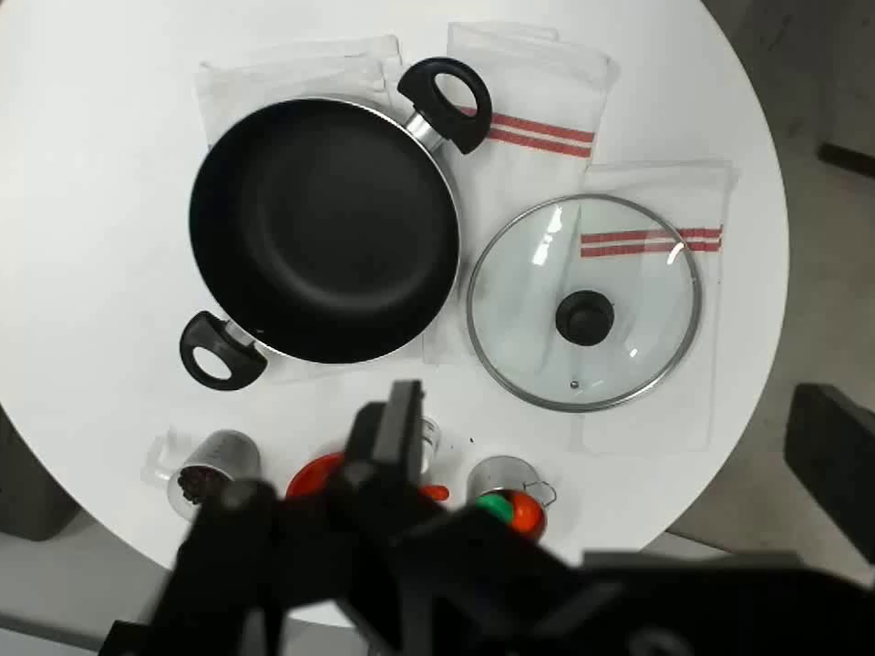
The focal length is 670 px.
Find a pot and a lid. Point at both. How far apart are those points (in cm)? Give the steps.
Pot: pixel (325, 232), depth ≈ 69.7 cm
Lid: pixel (522, 309), depth ≈ 72.6 cm
Difference across the image ≈ 22.2 cm
Depth difference = 72.6 − 69.7 = 2.9 cm
Distance = √(difference across the image² + depth difference²) = √(22.2² + 2.9²) = 22.4 cm
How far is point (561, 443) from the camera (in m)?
0.796
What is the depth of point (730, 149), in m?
0.655
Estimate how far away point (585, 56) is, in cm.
62.1
